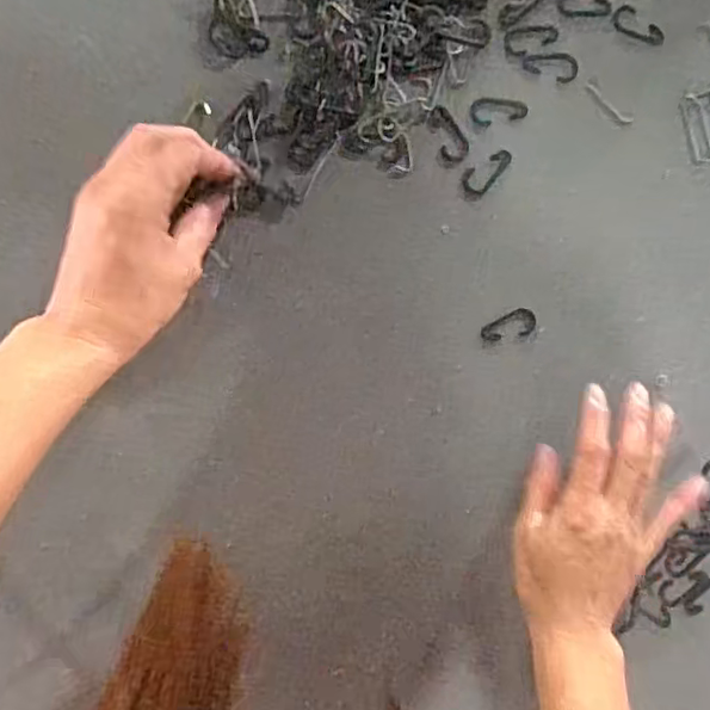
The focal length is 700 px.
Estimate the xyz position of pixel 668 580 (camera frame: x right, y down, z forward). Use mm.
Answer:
(217, 156, 474)

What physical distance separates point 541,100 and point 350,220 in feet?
0.479

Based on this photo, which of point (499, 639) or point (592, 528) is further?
point (499, 639)

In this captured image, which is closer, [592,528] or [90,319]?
[90,319]

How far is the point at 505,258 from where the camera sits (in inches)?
17.60

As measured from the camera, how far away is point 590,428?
420 mm

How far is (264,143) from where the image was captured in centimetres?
42.4

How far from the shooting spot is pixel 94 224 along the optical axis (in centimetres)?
33.7

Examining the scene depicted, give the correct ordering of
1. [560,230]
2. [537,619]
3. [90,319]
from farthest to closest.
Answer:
[560,230] > [537,619] > [90,319]

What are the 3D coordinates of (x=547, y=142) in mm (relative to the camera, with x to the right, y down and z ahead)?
(125, -138, 443)

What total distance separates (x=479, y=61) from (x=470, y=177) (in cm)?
7.2

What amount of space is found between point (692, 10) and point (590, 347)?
0.766ft

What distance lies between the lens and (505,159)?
441 millimetres

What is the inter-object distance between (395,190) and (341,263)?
0.057m

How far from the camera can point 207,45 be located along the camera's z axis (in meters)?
0.422

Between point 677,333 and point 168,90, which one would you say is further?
point 677,333

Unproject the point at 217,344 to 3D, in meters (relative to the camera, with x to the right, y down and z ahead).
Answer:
(-0.084, -0.007, 0.434)

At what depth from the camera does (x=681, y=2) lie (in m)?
0.443

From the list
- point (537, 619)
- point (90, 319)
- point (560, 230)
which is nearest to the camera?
point (90, 319)

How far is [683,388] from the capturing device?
0.463 m

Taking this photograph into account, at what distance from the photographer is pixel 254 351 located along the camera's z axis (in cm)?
43.9

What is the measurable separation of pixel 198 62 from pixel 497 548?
357 millimetres
